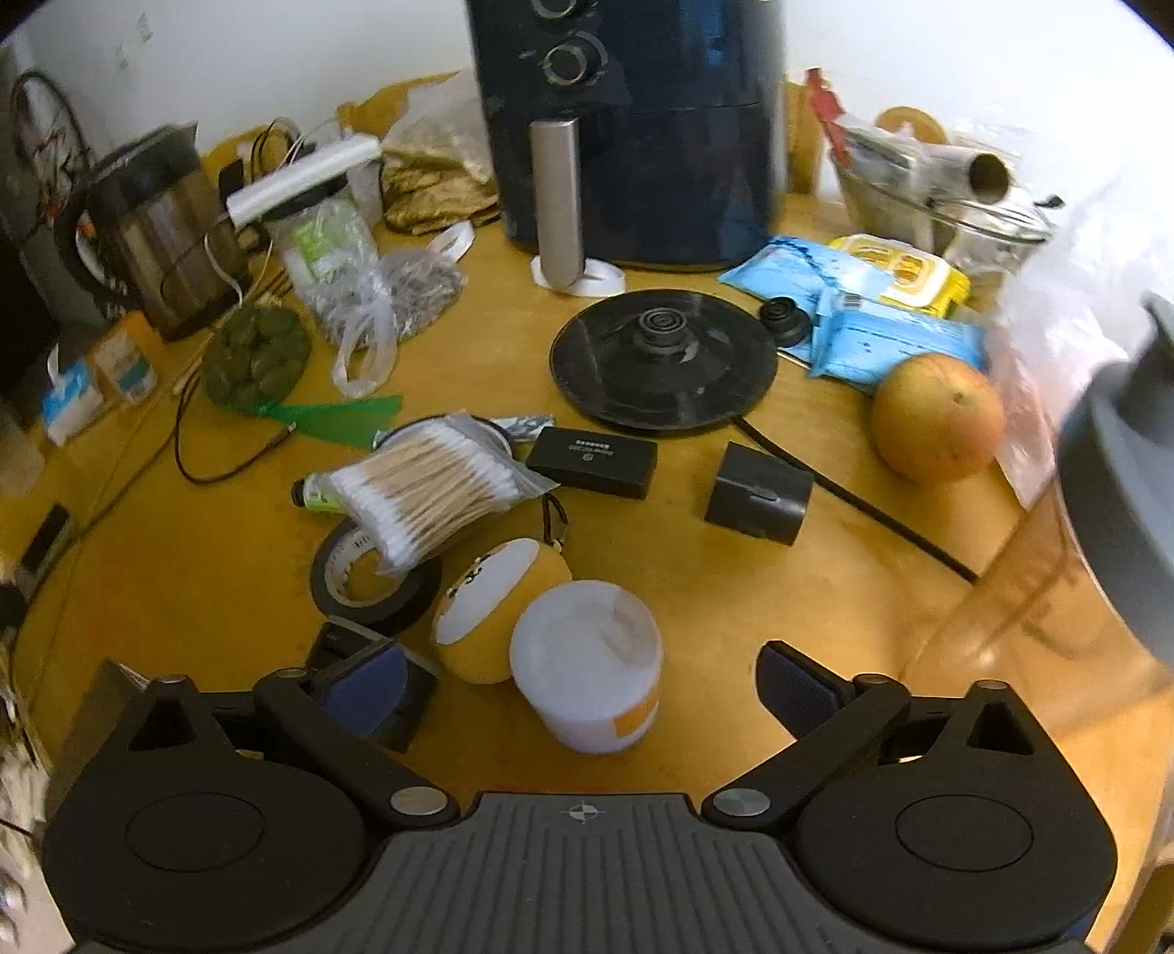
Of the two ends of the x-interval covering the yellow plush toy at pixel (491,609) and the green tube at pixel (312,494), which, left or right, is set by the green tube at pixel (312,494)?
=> Left.
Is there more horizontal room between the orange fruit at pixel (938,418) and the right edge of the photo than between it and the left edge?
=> No.
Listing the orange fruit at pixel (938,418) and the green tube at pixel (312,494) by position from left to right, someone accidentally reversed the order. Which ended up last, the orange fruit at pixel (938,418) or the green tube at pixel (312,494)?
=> The green tube.
